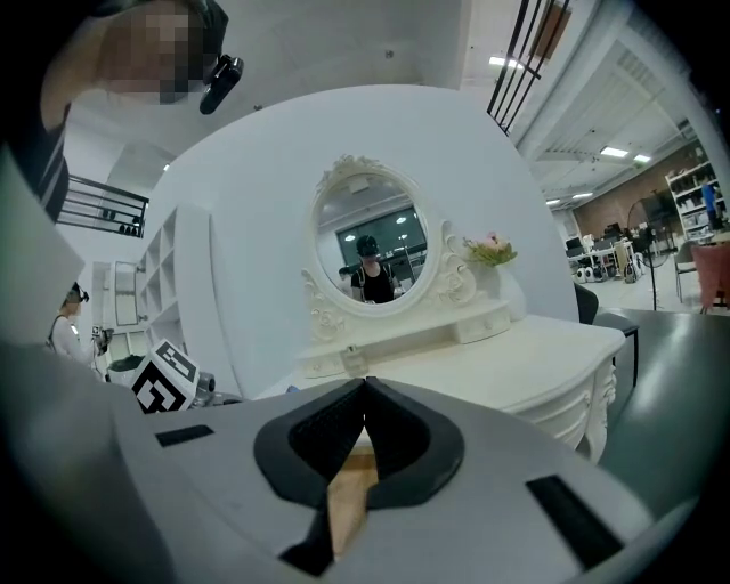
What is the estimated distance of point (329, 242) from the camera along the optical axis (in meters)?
0.696

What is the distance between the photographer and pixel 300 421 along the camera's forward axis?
0.056m

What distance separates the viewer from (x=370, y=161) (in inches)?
23.99

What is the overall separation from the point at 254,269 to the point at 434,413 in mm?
938

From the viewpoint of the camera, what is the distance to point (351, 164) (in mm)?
627

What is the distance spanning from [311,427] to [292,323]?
73.2 centimetres

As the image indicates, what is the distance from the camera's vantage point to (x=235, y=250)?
2.682 ft

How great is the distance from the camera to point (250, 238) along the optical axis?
2.585ft

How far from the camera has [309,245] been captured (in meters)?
0.688

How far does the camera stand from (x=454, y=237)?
557mm

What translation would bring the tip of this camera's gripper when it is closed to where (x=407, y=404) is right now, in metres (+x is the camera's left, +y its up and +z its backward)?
(-0.026, 0.002, 0.037)

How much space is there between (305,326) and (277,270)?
28.8 cm

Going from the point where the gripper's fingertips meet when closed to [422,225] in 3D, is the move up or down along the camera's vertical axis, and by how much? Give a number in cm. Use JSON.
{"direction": "up", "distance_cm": 31.2}

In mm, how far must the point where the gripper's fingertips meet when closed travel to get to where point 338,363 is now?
475

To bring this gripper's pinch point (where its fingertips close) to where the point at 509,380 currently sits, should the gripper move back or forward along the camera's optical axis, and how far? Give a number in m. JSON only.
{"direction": "forward", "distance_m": 0.123}

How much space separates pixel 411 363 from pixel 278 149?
4.047 feet

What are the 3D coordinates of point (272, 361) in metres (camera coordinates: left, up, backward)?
(0.456, -0.331, -0.755)

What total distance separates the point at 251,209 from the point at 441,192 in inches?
37.21

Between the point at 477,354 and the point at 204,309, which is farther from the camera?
the point at 204,309

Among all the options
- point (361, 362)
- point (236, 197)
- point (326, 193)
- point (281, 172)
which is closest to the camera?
point (361, 362)

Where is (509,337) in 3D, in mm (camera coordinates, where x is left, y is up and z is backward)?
(-390, -118, -381)

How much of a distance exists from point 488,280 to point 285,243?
2.761ft

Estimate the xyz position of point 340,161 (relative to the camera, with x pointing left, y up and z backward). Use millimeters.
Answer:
(104, 559, -622)

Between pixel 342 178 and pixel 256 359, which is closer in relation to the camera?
pixel 342 178

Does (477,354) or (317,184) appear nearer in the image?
(477,354)

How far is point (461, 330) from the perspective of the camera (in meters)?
0.456

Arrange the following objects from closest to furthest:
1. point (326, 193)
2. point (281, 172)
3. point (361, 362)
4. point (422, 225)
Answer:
point (361, 362) → point (422, 225) → point (326, 193) → point (281, 172)
